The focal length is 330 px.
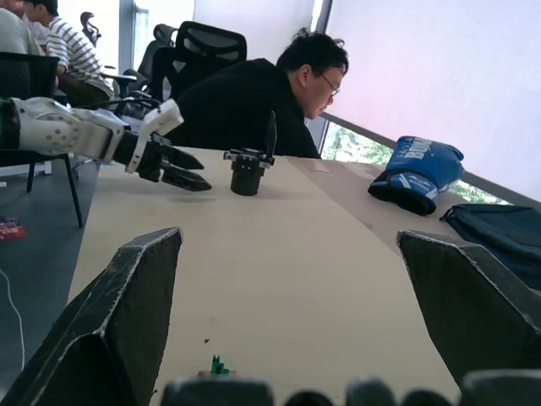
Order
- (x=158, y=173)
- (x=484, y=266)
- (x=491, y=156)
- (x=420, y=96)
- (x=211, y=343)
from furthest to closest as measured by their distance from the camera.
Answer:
(x=420, y=96), (x=491, y=156), (x=158, y=173), (x=211, y=343), (x=484, y=266)

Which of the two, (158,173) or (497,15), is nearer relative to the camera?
(158,173)

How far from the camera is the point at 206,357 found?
24.7 cm

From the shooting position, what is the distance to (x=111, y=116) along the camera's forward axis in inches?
18.08

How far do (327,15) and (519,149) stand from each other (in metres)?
1.173

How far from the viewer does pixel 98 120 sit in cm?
43.0

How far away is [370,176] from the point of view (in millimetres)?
821

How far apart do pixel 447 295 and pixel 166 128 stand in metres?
0.461

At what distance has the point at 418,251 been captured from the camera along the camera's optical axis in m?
0.093

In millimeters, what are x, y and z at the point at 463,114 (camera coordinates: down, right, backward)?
(-256, 558, -972)

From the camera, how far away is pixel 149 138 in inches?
17.93

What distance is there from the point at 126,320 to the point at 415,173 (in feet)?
2.308

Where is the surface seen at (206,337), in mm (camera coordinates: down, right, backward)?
(108, -53, -264)

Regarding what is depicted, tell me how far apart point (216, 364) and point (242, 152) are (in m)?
0.355

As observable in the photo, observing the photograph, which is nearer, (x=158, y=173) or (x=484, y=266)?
(x=484, y=266)

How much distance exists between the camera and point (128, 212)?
41.1 cm

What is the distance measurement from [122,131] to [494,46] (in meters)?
0.996

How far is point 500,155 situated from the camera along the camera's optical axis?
0.870 m

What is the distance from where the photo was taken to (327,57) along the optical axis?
0.947 meters

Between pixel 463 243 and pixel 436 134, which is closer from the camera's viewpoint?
pixel 463 243

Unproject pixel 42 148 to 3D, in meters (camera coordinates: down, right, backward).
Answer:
(-0.065, -0.283, -0.402)

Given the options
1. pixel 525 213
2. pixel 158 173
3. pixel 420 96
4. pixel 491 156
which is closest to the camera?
pixel 158 173

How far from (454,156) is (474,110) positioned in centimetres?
30.6
